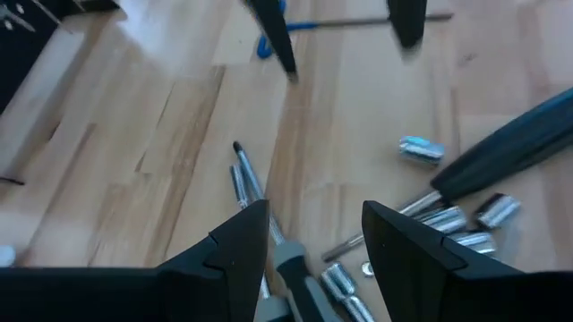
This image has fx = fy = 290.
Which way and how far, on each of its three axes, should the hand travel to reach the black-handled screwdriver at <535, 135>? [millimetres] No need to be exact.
The fingertips need to go 130 millimeters right, 15 millimeters up and 63 millimeters forward.

